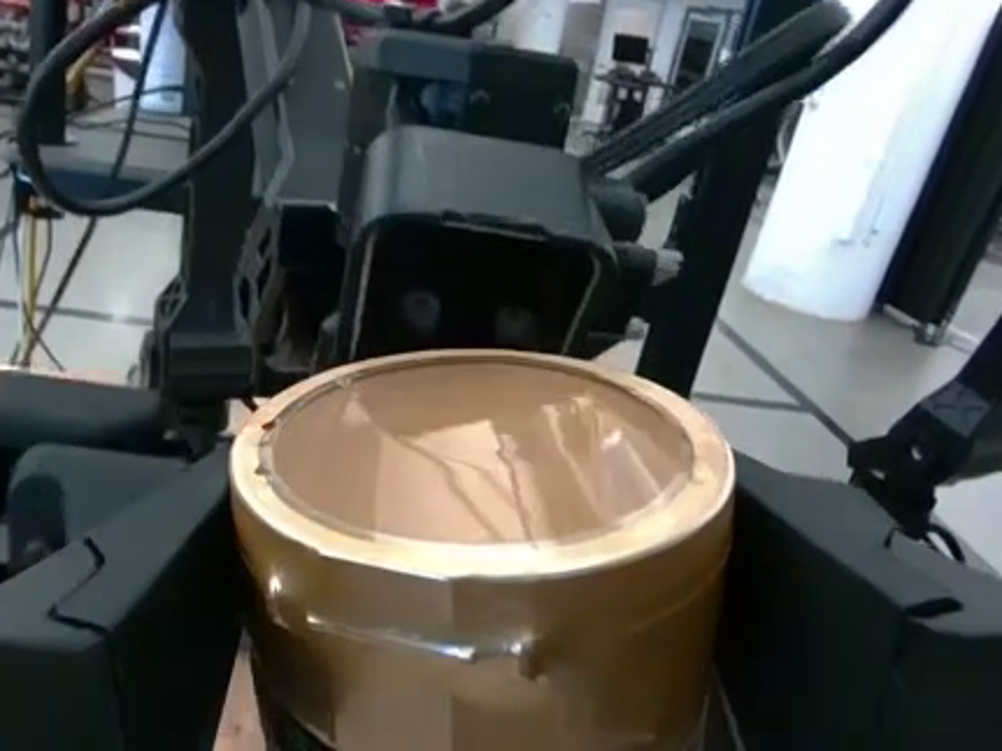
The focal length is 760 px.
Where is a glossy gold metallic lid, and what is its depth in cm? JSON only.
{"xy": [482, 473], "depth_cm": 8.6}
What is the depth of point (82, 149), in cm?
105.6
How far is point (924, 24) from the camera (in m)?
3.371
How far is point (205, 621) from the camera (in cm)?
8.1
